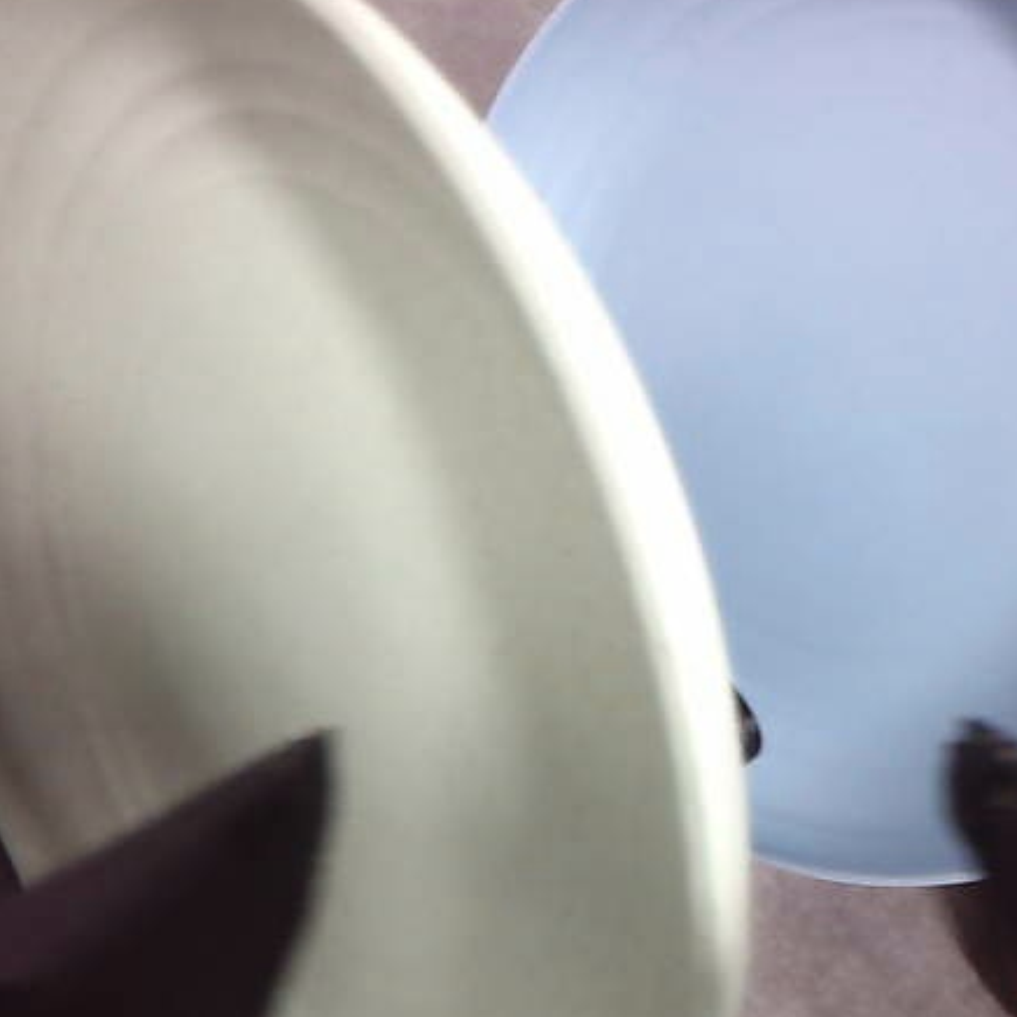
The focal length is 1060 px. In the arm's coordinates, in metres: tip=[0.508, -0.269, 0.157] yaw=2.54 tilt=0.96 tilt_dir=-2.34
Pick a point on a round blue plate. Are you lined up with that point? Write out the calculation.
Round blue plate: pixel (978, 404)
Going straight down, the gripper lands at: (643, 759)
Error right in the picture ≈ 0.074 m
Error up in the picture ≈ 0.090 m
Picture right, in the arm's axes = (cos(yaw), sin(yaw)) = (cos(2.54), sin(2.54)) = (-0.824, 0.566)
Picture up, in the arm's axes = (-sin(yaw), cos(yaw)) = (-0.566, -0.824)
Move = error right × picture right + error up × picture up = 0.074 × (-0.824, 0.566) + 0.090 × (-0.566, -0.824) = (-0.112, -0.032) m
New position = tip + move = (0.508, -0.269) + (-0.112, -0.032) = (0.396, -0.301) m
Length of the move = √((-0.112)² + (-0.032)²) = 0.116 m
Lined up (within 0.02 m)? 0.116 ≥ 0.02, so no
